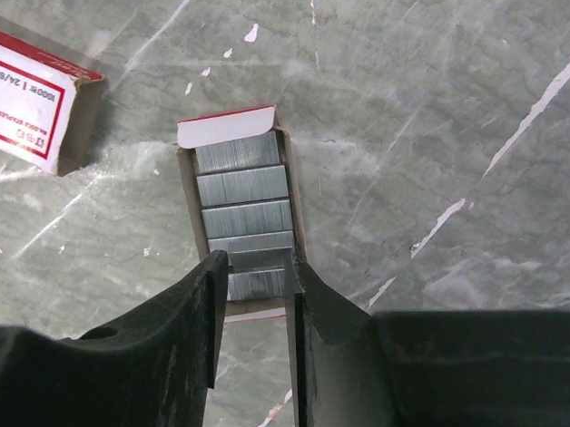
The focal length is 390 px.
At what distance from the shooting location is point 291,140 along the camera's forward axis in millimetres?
151

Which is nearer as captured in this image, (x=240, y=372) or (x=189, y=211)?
(x=189, y=211)

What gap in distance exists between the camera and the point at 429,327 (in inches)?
1.33

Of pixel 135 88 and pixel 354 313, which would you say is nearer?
pixel 354 313

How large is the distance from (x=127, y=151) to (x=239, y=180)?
1.87 inches

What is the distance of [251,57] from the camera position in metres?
0.142

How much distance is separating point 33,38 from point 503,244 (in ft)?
0.652

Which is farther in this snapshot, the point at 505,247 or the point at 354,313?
the point at 505,247

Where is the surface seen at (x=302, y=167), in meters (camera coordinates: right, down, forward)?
(0.007, -0.018, 0.154)

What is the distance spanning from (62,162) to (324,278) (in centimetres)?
11.2

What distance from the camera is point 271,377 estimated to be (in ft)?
0.611

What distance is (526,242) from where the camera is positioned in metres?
0.161

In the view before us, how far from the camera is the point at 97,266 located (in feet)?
0.561

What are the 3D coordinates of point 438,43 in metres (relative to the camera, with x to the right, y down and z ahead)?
(0.054, -0.060, 0.138)

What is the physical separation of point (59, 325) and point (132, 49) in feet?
0.429

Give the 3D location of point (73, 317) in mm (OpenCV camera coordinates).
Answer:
(-99, 49, 180)

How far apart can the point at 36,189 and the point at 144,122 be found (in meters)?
0.057

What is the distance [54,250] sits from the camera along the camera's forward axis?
16.9 cm

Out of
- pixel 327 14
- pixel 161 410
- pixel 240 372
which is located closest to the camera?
pixel 161 410

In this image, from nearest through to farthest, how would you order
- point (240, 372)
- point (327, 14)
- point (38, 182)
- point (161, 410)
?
point (161, 410), point (327, 14), point (38, 182), point (240, 372)

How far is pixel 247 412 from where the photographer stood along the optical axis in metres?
0.194

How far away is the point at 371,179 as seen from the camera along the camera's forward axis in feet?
0.506

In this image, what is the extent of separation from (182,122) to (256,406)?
140 mm
